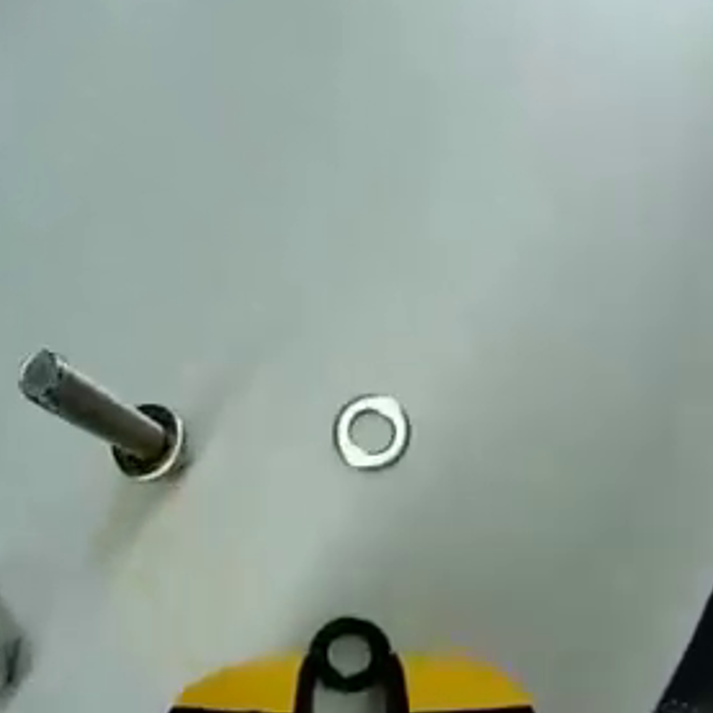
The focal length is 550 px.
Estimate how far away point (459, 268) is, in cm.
15.4
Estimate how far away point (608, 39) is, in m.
0.186
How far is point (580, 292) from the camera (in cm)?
15.0
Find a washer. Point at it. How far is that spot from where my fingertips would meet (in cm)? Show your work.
Where the fingertips would meet: at (328, 627), depth ~ 12.4 cm
Washer: at (371, 405), depth ~ 14.3 cm
Forward = object depth - fingertip depth = 14.3 - 12.4 = 1.9 cm
Right of the fingertips ~ 1.1 cm
Down from the fingertips ~ -5.3 cm
Distance = sqrt(forward**2 + right**2 + down**2) = sqrt(1.9**2 + 1.1**2 + (-5.3)**2) = 5.7 cm
